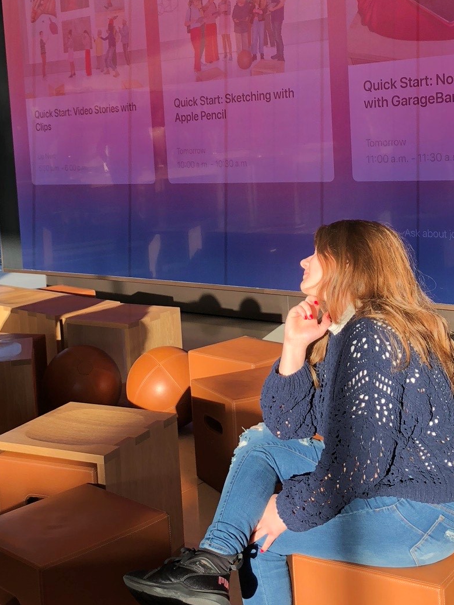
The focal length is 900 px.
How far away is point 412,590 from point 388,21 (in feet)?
14.8

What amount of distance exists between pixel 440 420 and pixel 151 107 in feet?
18.4

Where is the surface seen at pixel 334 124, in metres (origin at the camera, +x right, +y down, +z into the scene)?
(0.75, -1.24, 6.24)

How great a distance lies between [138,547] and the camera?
8.45ft

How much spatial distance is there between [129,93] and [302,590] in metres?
5.76

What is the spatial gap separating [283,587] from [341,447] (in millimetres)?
451

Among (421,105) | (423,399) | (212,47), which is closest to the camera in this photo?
(423,399)

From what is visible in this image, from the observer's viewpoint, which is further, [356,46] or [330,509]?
[356,46]

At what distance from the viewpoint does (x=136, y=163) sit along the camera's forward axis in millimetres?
7528

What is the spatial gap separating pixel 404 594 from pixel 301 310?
731mm

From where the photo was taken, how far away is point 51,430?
325cm

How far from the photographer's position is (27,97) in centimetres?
817

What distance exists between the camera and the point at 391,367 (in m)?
2.11

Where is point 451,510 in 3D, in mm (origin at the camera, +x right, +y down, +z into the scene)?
(532, 490, 2246)

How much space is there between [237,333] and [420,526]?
4542mm

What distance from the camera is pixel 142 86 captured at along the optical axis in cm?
734

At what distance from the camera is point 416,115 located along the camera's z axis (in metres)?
5.81

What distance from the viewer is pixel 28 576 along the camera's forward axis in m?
2.38

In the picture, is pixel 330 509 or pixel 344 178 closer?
pixel 330 509

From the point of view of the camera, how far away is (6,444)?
10.2 ft

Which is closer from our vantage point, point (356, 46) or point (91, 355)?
point (91, 355)

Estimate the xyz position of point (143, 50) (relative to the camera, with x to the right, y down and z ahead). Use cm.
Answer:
(-68, -208, 726)

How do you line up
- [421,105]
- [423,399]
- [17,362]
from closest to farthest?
[423,399], [17,362], [421,105]
